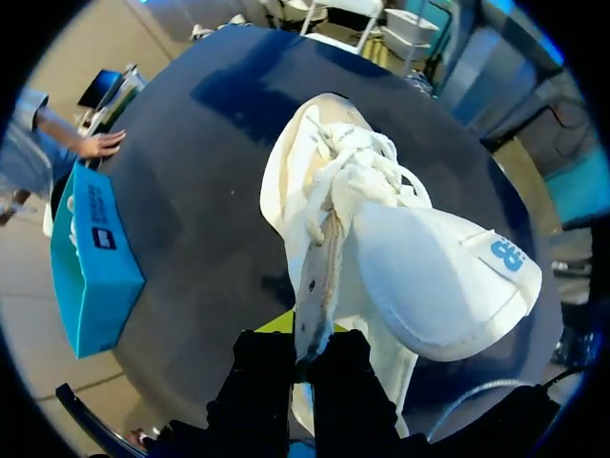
the depth at the surface at (139, 164), in centimeters?
33.8 cm.

Need depth of the surface at (161, 141) from the camera. Use centimeters.
33.6 cm.

How far from the camera would you say the surface at (361, 103) is, in centimeters?
28.5 cm.

